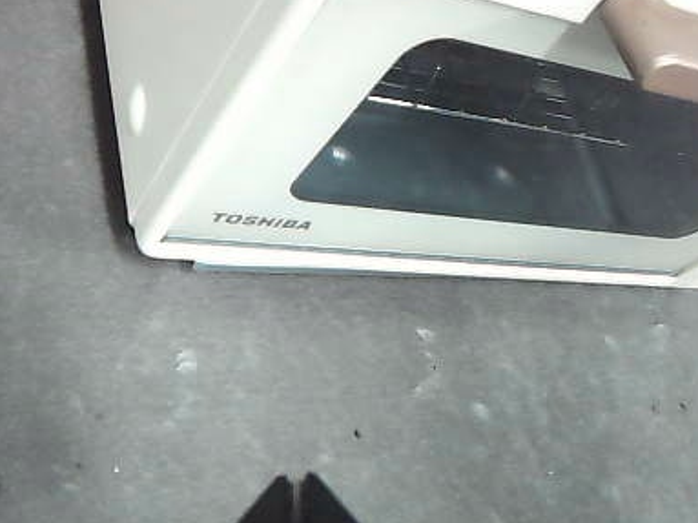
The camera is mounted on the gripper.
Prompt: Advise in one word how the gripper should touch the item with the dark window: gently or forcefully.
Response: Gently

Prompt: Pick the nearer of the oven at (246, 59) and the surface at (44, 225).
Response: oven at (246, 59)

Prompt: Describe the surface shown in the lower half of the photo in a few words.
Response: Scuffed, speckled grey surface

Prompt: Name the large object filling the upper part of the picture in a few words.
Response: White Toshiba oven

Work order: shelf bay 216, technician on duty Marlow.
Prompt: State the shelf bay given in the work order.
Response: Bay 216

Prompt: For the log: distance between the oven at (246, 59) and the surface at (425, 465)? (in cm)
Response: 20.4

